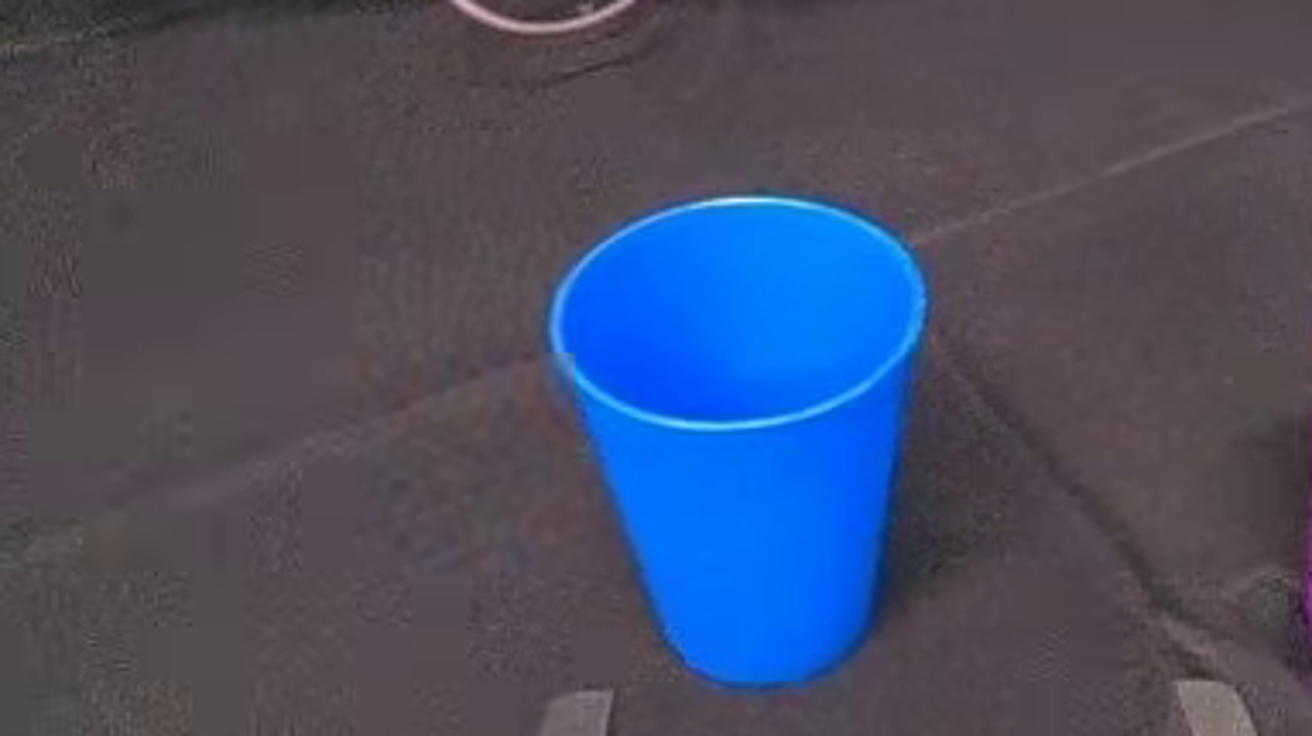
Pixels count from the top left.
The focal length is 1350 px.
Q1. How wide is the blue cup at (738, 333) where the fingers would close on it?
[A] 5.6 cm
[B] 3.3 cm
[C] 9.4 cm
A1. A

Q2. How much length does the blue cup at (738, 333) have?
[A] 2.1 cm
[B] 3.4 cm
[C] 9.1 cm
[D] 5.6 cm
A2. C

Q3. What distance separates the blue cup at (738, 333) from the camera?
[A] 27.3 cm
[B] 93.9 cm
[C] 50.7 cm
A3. A

